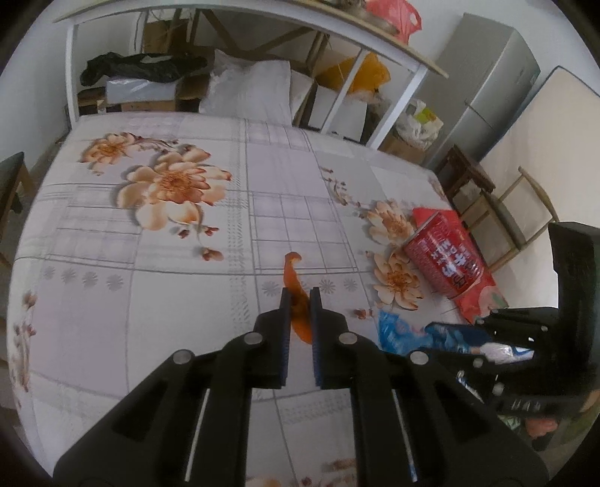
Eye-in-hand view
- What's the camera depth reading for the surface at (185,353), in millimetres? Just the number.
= 68
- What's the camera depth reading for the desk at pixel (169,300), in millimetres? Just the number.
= 140
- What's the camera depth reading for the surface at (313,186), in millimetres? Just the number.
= 272
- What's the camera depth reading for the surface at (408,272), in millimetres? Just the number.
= 240
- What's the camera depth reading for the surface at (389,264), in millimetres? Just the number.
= 236
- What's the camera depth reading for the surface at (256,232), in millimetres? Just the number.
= 204
